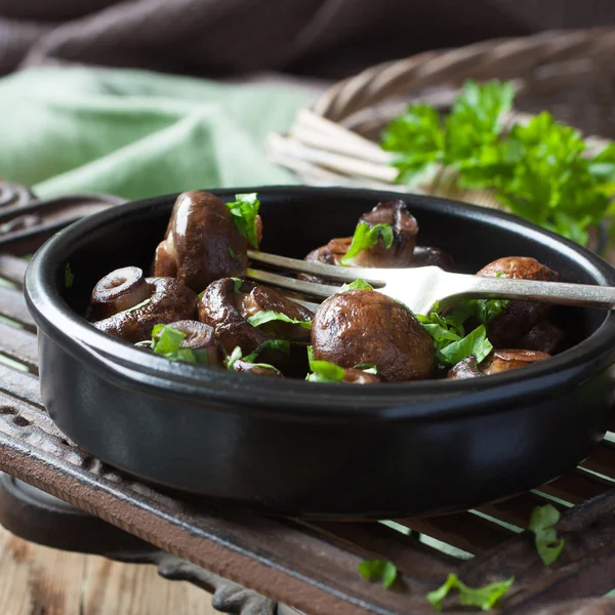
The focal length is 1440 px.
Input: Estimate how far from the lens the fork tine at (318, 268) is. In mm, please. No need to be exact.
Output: Around 420mm
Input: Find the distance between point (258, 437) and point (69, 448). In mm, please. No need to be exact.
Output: Around 62mm
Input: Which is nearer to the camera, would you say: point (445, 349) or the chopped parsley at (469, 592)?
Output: The chopped parsley at (469, 592)
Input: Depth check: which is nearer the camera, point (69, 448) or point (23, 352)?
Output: Point (69, 448)
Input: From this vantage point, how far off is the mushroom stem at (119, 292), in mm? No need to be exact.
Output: Around 388mm
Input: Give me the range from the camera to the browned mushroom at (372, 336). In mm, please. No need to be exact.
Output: Around 357mm
